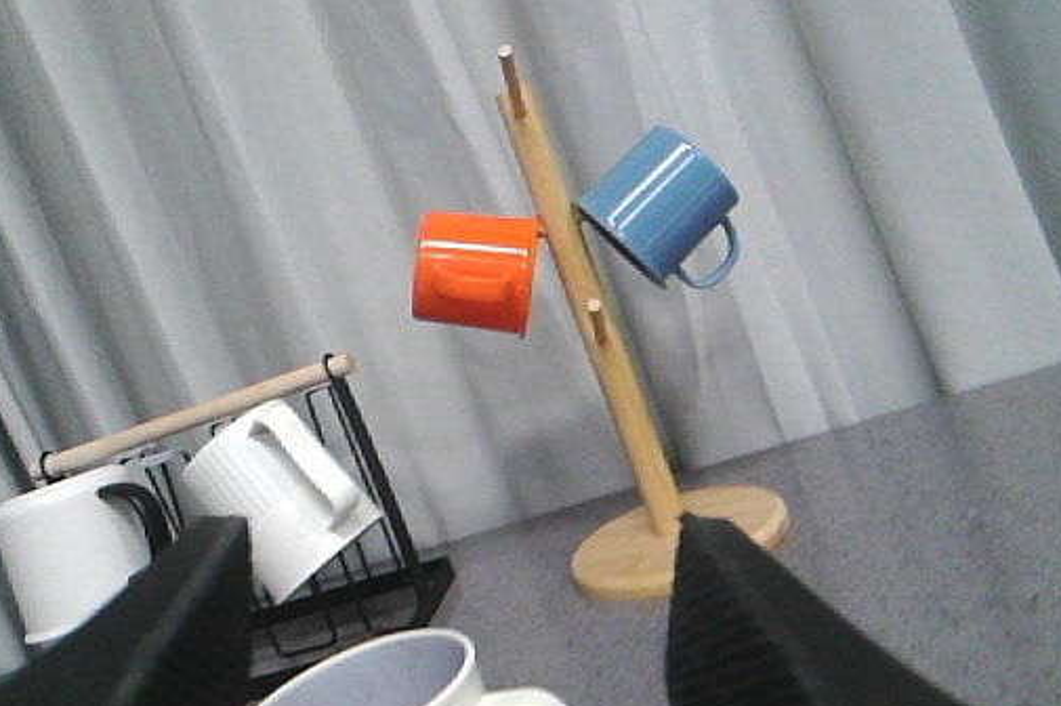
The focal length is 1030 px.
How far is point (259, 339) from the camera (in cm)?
85.0
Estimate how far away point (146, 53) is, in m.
0.825
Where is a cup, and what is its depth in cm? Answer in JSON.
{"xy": [662, 196], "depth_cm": 58.8}
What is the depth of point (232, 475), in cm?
60.7
